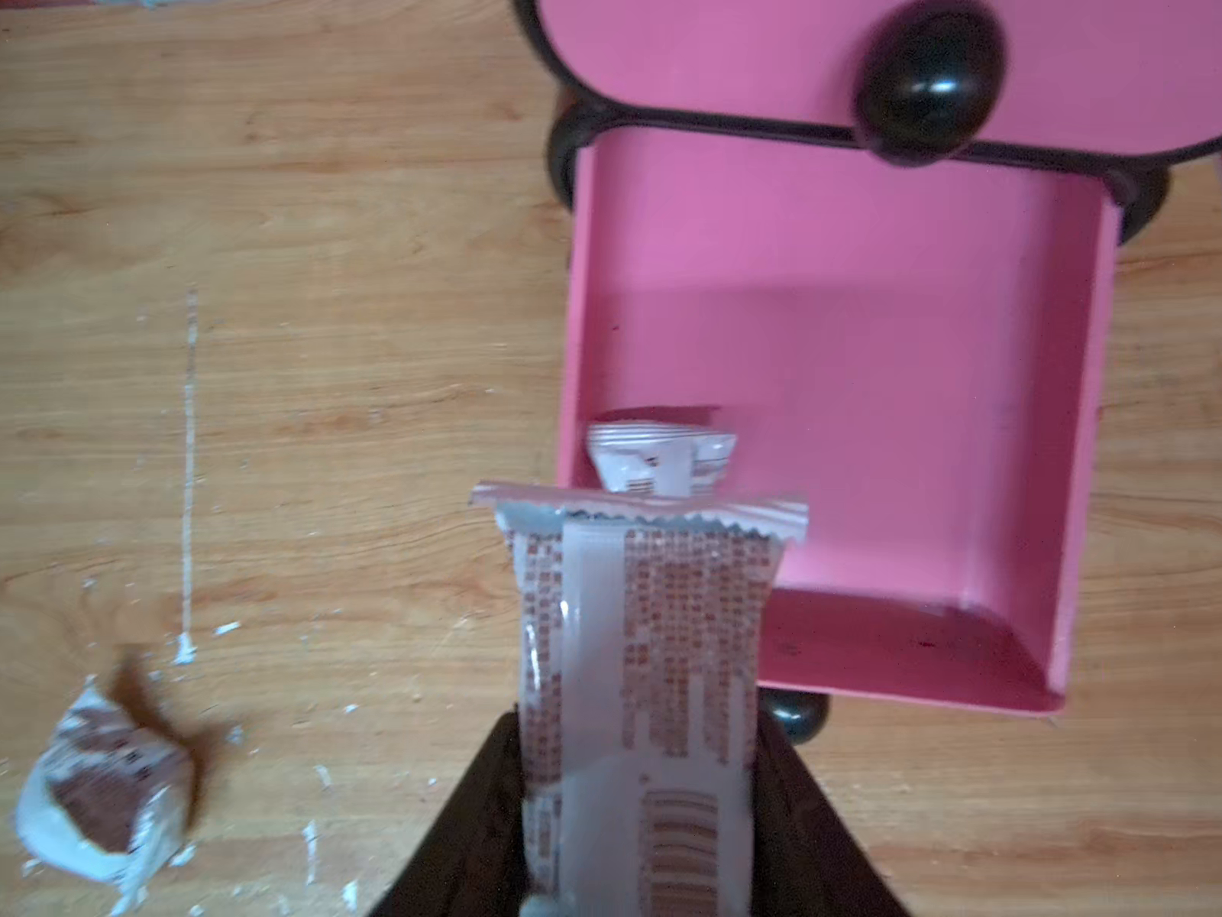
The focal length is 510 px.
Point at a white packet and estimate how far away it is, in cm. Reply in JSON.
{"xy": [108, 788], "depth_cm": 20.0}
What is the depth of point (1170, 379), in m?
0.261
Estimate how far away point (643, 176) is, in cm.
19.1
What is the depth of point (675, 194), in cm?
19.3
